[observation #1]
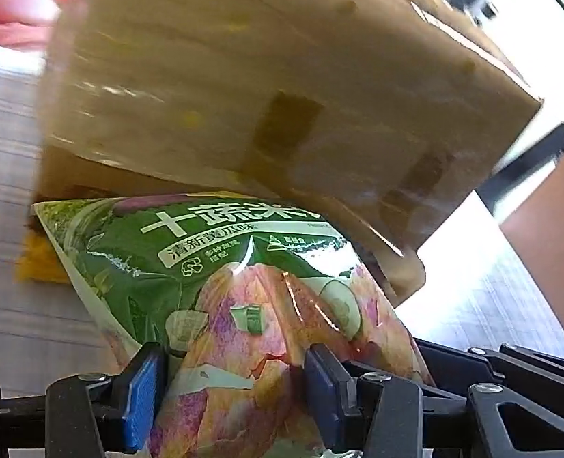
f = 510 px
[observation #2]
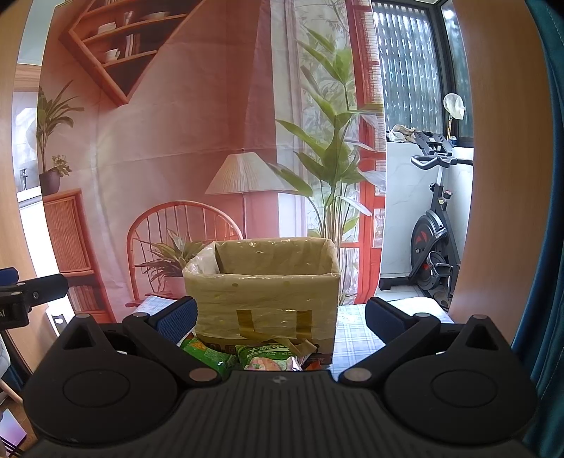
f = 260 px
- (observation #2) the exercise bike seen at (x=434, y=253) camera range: 108.0cm.
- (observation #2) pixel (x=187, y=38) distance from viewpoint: 60.5cm.
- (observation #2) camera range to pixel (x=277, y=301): 46.2cm.
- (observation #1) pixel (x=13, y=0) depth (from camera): 46.9cm.
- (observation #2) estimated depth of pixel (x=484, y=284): 48.7cm.
